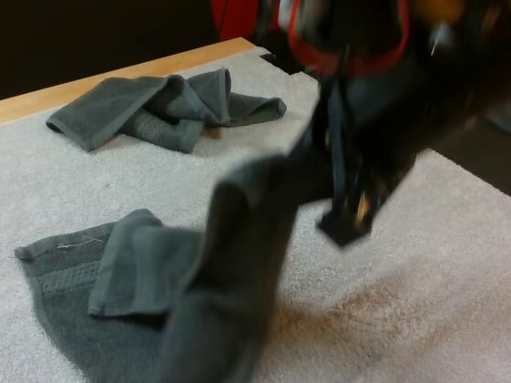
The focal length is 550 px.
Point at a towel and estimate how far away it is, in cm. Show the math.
Pixel: (166, 112)
Edge pixels: (46, 124), (284, 104)
Size in the image = √((284 - 46)² + (124 - 104)²) = 239 px
True size ≈ 28.9 cm
Distance = focal length · true size / size in the image = 550 · 28.9 / 239 = 66.5 cm
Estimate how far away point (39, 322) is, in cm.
45.5
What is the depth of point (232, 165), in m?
0.638
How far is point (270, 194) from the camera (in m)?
0.346
